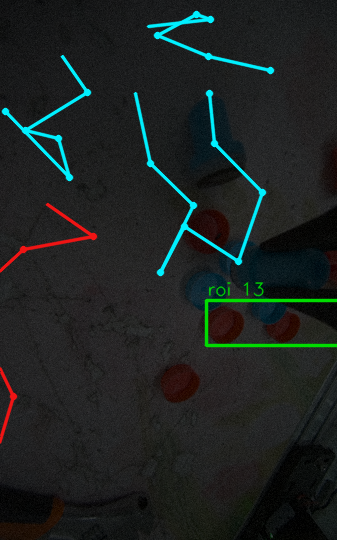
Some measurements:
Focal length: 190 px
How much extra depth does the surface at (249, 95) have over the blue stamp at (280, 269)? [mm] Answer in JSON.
{"value_mm": 28}

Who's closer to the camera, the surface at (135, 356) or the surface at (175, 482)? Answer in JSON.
{"value": "surface at (135, 356)"}

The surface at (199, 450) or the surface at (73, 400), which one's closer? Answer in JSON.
{"value": "surface at (73, 400)"}

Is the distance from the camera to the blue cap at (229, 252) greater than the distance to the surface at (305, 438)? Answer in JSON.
{"value": false}

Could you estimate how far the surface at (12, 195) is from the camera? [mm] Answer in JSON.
{"value_mm": 86}

